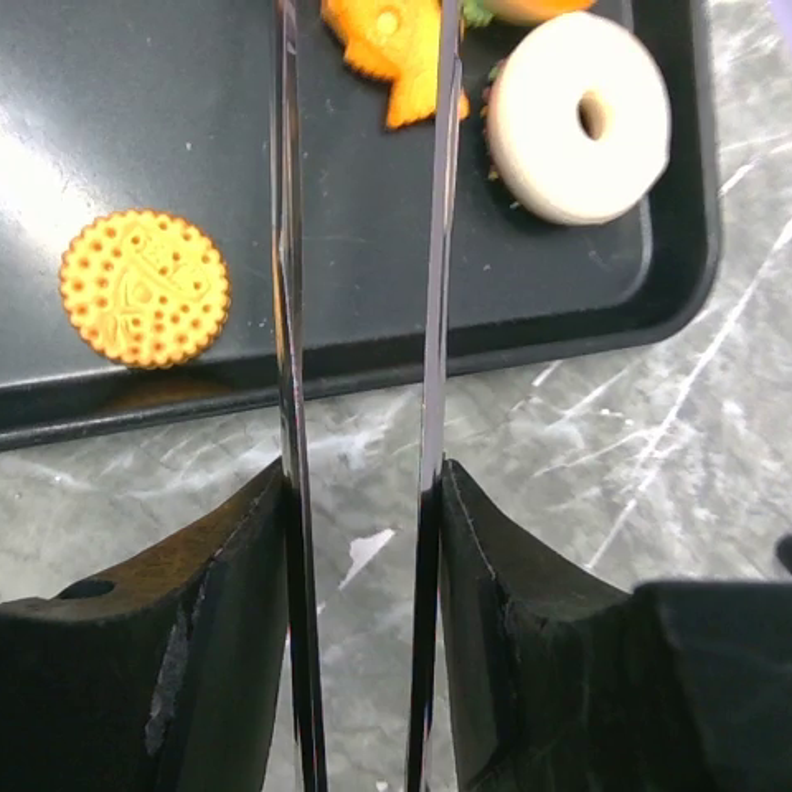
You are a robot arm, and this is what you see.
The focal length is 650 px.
Question: If you push the white donut at pixel (578, 103) sideways from its left side, as seen from the camera, does it move away from the gripper or toward the gripper?
Answer: away from the gripper

Question: Which direction, right or left, would a camera pan that heads toward the black tray at pixel (9, 119)?
Answer: left

Question: If you stood where the camera is, facing the same way, which way, left or right, would you turn your head to look straight at the black tray at pixel (9, 119)?
Answer: left

Question: The white donut at pixel (578, 103) would fall on which page of a book spread, right or left, if the image is printed as-is?
Answer: right

